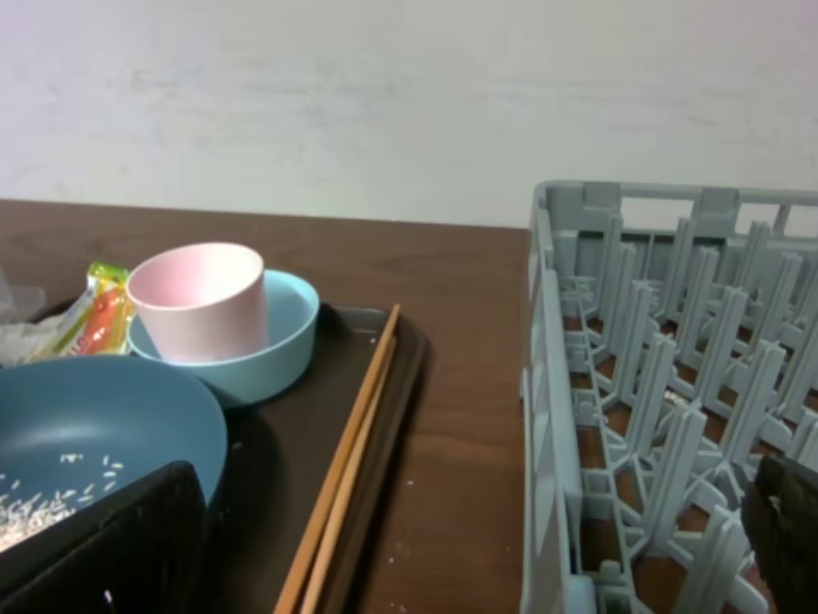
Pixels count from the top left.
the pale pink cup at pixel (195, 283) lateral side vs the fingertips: Left
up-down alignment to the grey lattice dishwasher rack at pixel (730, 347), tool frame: 8.9 cm down
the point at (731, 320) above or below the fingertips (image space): Above
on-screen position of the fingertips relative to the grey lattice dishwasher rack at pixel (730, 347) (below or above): Below
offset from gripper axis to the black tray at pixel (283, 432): 11.2 cm left; 14.0 cm down
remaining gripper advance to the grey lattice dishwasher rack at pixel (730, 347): 21.9 cm
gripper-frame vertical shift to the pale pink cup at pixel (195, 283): 6.1 cm down
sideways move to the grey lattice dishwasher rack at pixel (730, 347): 15.7 cm right
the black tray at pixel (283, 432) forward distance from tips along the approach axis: 20.2 cm
